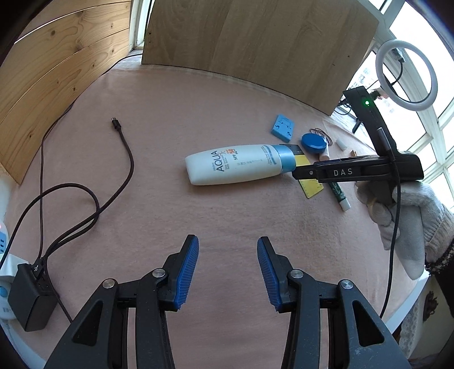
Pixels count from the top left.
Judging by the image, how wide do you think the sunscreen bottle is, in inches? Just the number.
1.7
